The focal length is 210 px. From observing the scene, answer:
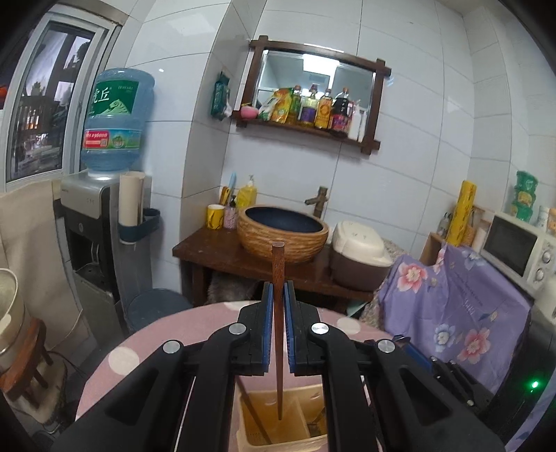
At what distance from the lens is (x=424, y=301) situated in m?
0.655

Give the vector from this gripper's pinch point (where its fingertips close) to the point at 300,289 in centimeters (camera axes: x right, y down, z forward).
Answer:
(8.5, 18.3, 67.9)

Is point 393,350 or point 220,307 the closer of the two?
point 393,350

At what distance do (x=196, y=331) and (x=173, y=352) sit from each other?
16.56 inches

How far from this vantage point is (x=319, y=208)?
1029 mm

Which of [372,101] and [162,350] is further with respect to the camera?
[372,101]

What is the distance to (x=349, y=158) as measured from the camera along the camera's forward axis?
1010 mm

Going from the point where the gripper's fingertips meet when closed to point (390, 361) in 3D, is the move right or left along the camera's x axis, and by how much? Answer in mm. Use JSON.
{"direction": "right", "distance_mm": 38}

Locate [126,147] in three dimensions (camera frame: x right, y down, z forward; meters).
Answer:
(-0.530, -0.299, 0.559)

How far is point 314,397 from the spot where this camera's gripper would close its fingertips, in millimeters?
193

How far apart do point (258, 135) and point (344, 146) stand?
44.4 centimetres

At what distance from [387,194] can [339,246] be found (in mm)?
576

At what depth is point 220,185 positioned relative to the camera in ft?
3.666

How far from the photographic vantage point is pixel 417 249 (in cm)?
111.5

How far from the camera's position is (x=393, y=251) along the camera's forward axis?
2.883ft

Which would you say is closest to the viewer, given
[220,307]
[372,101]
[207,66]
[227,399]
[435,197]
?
[227,399]

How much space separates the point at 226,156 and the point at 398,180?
945 millimetres

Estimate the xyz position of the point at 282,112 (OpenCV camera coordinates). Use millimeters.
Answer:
(18, -570, 894)

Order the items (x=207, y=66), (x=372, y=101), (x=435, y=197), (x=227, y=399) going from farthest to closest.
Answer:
(x=435, y=197) → (x=372, y=101) → (x=207, y=66) → (x=227, y=399)

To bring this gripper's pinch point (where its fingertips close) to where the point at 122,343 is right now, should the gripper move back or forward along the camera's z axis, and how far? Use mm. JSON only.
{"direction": "forward", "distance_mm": 179}

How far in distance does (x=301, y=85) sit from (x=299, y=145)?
13.48 inches

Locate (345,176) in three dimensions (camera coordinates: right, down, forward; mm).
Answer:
(345, -295, 1041)

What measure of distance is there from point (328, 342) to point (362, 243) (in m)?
0.632

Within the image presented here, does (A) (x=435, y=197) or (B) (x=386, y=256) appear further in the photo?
(A) (x=435, y=197)

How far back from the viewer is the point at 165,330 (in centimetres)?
38.9

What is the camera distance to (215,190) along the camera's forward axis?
108.0 cm

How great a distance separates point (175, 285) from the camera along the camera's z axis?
88.5 centimetres
